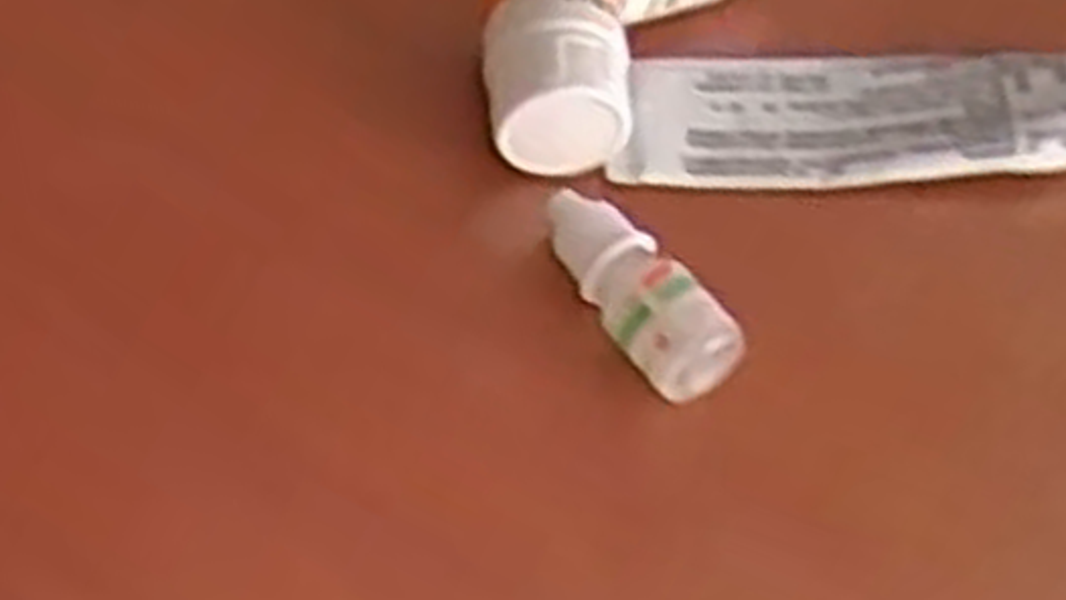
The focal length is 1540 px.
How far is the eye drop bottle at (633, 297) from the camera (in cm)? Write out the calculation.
Edge pixels: (549, 200), (722, 384)
Physical span ≈ 5.7 cm
Apparent span = √((722 - 549)² + (384 - 200)²) = 253 px
Distance from the camera = focal length × physical span / apparent span = 1540 × 5.7 / 253 = 34.7 cm
